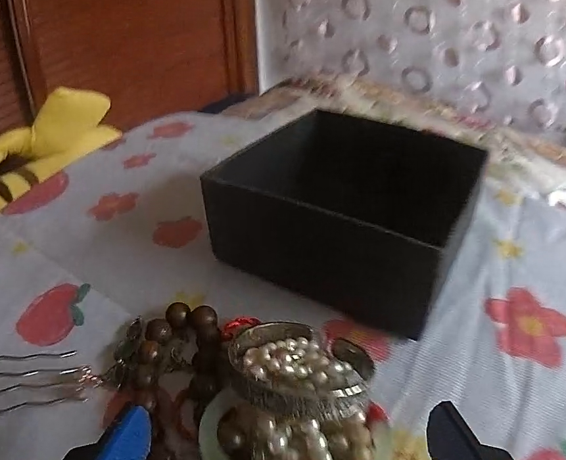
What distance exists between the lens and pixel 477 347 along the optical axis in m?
0.178

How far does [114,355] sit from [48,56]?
0.829 meters

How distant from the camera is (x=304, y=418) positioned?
130 millimetres

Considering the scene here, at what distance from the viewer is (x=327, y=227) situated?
17.6 centimetres

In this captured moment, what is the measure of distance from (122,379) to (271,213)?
0.105m

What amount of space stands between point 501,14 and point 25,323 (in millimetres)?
2043

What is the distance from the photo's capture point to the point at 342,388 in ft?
0.455

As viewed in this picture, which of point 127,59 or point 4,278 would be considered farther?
point 127,59

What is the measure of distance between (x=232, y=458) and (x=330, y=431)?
0.122ft

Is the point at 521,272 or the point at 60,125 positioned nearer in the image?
the point at 521,272

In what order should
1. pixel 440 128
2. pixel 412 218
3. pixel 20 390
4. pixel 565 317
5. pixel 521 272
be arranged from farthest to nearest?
1. pixel 440 128
2. pixel 412 218
3. pixel 521 272
4. pixel 565 317
5. pixel 20 390

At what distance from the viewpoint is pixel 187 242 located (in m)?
0.259

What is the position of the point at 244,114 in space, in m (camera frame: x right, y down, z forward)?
(-0.109, -0.334, 1.123)

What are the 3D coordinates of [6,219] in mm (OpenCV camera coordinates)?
(-253, -21, 311)

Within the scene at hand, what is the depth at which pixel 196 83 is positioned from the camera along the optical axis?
1.183m

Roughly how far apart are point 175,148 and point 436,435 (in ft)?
1.163

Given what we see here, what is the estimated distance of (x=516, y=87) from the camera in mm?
1641

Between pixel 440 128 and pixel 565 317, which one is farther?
pixel 440 128

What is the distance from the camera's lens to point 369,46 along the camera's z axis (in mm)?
1938

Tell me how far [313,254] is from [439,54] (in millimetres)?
1964

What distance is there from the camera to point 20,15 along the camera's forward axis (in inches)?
24.15

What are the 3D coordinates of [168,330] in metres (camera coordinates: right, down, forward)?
(-0.055, 0.047, 0.185)

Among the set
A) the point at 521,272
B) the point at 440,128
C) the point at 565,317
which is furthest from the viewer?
the point at 440,128
